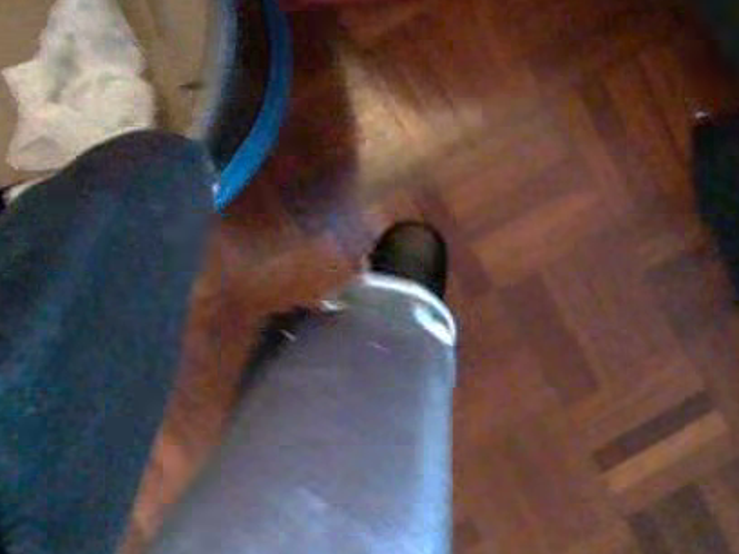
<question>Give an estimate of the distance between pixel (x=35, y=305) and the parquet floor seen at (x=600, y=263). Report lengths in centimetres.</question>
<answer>62.9 centimetres</answer>
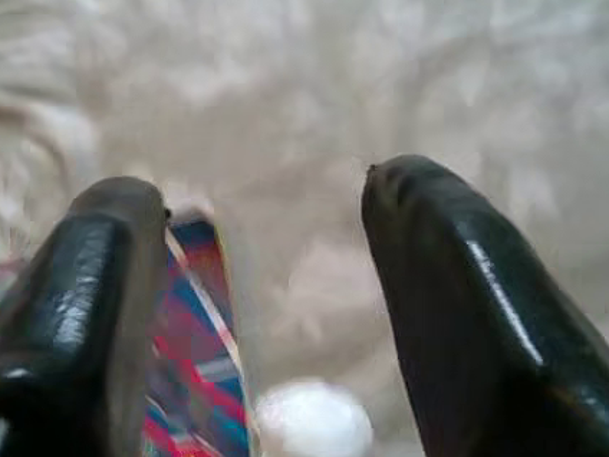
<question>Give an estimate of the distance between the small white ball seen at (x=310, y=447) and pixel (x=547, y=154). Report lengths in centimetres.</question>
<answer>16.9 centimetres</answer>
